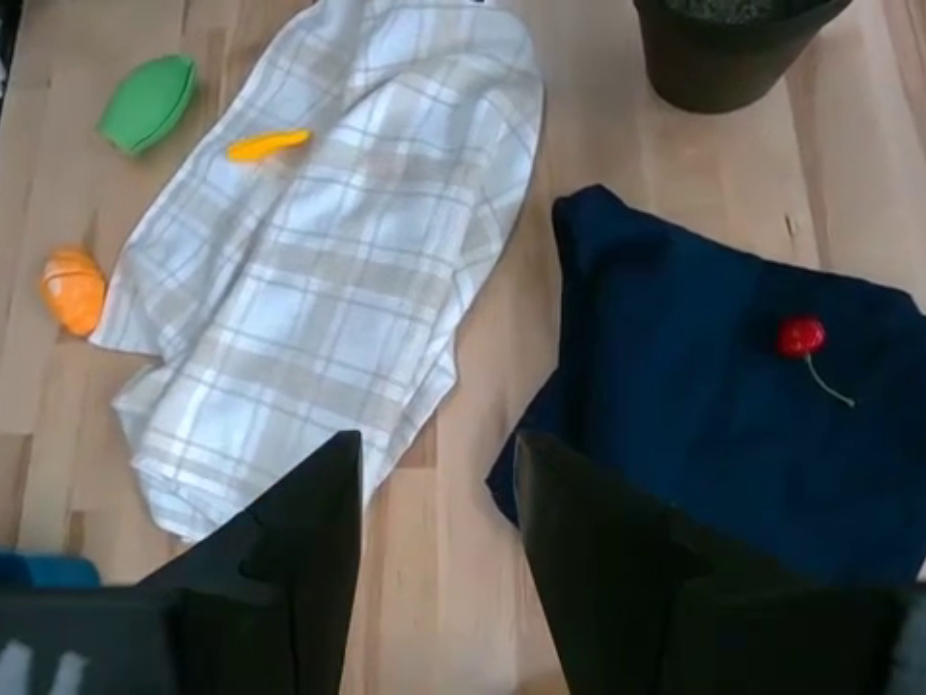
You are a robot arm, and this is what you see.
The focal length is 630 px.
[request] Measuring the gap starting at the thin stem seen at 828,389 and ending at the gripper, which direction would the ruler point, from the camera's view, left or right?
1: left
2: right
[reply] 1: left
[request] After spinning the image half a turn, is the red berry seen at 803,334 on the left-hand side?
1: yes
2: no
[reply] 1: yes
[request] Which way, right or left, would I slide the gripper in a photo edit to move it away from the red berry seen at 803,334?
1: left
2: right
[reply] 1: left
